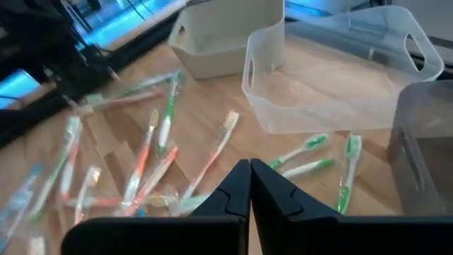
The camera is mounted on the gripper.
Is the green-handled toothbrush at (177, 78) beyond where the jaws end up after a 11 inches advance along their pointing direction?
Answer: Yes.
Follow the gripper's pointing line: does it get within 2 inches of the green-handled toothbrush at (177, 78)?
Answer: No.
